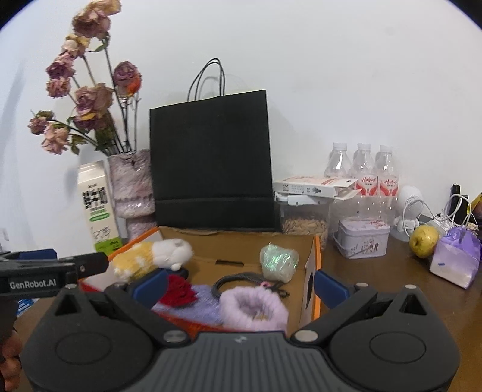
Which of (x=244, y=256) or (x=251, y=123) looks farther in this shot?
(x=244, y=256)

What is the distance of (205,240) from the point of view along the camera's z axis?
43.9cm

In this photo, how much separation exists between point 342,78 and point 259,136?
0.932ft

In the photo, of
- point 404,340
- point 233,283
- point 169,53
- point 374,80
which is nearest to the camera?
point 404,340

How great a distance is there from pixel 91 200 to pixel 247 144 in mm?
369

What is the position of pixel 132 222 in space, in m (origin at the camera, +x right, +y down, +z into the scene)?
(-0.257, 0.012, 0.485)

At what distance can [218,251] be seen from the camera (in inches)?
17.19

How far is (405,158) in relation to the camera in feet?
1.49

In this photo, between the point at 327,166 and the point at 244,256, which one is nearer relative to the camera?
the point at 244,256

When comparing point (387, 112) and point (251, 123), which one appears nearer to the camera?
point (251, 123)

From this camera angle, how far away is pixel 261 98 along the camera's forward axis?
35.7cm

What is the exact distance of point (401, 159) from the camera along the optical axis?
0.46 metres

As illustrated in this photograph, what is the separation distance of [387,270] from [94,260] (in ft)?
1.48

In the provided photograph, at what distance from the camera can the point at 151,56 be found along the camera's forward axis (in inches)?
18.02

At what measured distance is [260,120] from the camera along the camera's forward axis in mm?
371

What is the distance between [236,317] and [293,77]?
50.2 cm

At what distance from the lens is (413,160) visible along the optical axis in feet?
1.48

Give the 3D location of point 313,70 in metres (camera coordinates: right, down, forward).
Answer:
(0.169, -0.348, 0.428)

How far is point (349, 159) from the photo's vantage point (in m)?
0.47

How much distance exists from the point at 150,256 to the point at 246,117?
0.29 metres

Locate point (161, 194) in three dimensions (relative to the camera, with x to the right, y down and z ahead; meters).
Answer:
(-0.173, -0.049, 0.459)

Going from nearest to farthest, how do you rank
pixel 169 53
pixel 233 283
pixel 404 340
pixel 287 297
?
pixel 404 340
pixel 287 297
pixel 233 283
pixel 169 53

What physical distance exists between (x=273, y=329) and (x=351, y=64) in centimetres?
57.5
